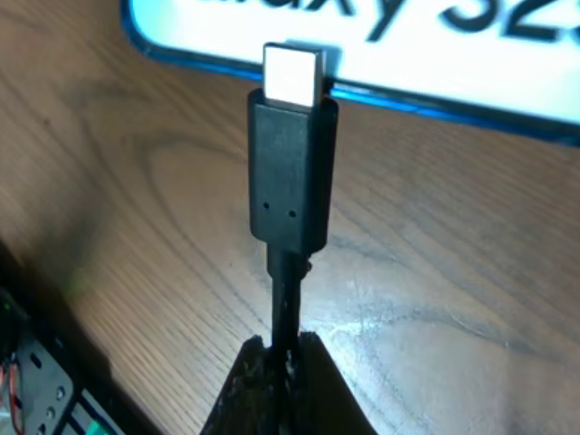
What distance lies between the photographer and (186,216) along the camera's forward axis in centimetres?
34.3

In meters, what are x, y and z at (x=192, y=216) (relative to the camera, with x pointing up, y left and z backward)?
(0.001, 0.070, -0.341)

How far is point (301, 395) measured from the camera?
7.1 cm

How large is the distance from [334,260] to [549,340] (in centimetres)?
11.8

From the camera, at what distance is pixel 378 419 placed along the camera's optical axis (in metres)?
0.279

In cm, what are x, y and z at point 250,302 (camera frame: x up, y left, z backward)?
(-5.5, 2.6, -31.8)

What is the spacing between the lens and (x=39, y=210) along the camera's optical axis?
0.411m

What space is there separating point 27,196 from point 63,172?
1.95 inches

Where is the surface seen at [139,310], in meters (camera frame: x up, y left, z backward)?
(-0.069, 0.112, -0.358)

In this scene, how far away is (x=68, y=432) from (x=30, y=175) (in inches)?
8.53

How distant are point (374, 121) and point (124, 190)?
19.9 centimetres

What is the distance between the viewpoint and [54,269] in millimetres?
400

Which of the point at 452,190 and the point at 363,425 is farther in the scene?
the point at 452,190

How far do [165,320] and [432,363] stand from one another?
18.5 cm

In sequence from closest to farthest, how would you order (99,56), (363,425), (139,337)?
(363,425)
(139,337)
(99,56)

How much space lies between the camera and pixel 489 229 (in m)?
0.258

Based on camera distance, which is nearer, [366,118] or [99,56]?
[366,118]

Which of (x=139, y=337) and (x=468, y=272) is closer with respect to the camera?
(x=468, y=272)

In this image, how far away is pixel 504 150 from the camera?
25.6 centimetres

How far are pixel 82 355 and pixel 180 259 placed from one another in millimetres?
123

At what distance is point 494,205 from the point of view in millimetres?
258

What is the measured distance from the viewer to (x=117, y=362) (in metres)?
0.366

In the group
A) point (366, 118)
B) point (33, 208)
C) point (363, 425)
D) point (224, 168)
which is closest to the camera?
point (363, 425)
